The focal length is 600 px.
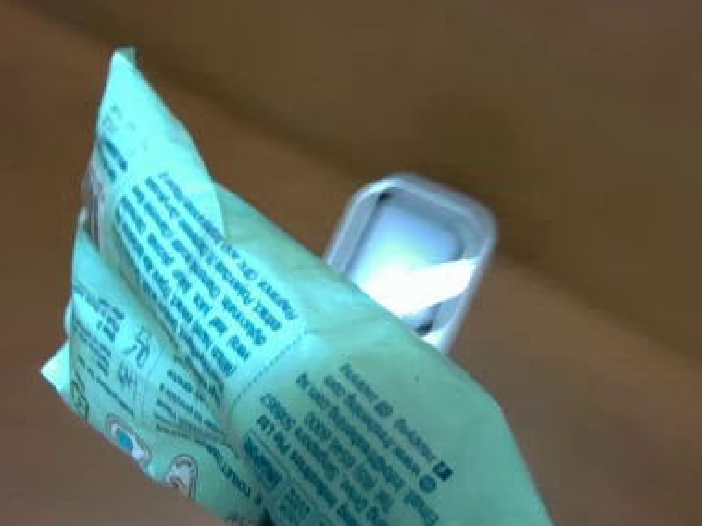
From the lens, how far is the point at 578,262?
47.0 centimetres

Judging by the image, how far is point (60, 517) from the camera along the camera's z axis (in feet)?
1.165

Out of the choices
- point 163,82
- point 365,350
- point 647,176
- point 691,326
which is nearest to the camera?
point 365,350

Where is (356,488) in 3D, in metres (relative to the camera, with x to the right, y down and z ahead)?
(0.001, 0.027, 0.070)

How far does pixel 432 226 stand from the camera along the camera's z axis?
0.389m

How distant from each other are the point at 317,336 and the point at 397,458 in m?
0.019

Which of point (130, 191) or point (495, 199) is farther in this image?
point (495, 199)

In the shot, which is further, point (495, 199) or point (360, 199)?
point (495, 199)

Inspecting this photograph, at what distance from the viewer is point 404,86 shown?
432 millimetres

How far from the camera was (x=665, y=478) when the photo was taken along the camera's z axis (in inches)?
16.23

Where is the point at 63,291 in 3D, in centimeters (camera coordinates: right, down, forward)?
(-20.6, 2.1, 42.9)

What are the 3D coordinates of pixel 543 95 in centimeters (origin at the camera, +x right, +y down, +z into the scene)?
(12.1, -10.5, 38.2)

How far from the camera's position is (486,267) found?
0.482 metres

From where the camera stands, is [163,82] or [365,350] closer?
[365,350]

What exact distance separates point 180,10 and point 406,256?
286 millimetres

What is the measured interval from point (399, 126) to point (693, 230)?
0.217 meters

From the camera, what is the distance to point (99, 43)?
1.822ft

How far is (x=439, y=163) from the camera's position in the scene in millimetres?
470

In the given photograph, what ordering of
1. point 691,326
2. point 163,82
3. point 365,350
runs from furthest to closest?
point 163,82, point 691,326, point 365,350

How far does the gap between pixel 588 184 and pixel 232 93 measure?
0.306m

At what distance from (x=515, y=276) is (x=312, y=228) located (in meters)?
0.167

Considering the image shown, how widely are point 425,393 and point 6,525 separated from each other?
0.376 m

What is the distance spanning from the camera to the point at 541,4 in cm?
34.1
